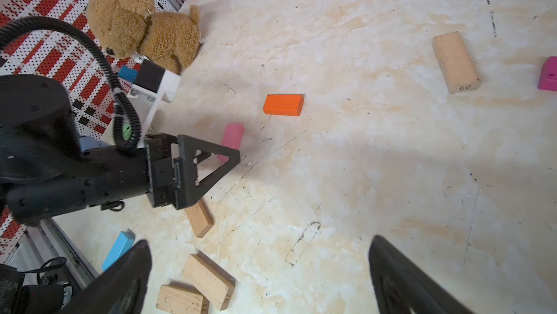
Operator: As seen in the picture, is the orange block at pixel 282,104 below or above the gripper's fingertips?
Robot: above
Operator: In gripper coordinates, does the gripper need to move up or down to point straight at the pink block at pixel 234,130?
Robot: down
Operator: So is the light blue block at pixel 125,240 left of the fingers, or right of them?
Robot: left
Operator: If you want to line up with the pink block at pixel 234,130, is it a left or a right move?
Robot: left
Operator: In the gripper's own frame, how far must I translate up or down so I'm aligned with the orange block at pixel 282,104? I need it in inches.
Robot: down 1.5 in
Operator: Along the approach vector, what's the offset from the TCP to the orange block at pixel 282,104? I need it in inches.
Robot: around 10.4 in
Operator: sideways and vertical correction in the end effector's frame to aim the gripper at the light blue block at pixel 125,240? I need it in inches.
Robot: left 8.8 in, down 9.5 in
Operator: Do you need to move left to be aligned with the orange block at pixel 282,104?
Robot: no
